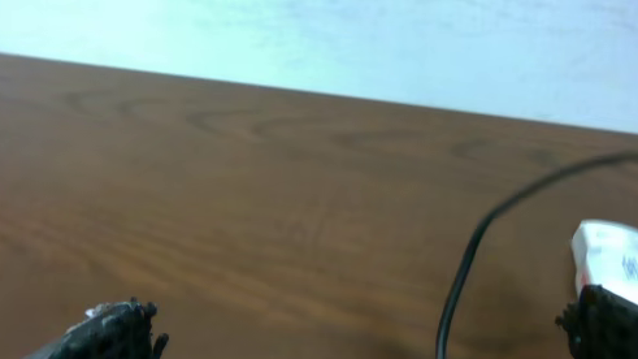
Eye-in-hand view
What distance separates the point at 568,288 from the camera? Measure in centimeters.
32.6 centimeters
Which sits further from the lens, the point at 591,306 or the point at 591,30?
The point at 591,30
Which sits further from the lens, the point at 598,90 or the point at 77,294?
The point at 598,90
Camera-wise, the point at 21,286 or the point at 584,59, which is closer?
The point at 21,286
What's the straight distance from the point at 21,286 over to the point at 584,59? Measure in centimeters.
61.0 centimeters
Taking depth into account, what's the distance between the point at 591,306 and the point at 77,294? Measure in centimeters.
37.7 centimeters
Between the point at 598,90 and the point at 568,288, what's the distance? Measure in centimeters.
28.5 centimeters
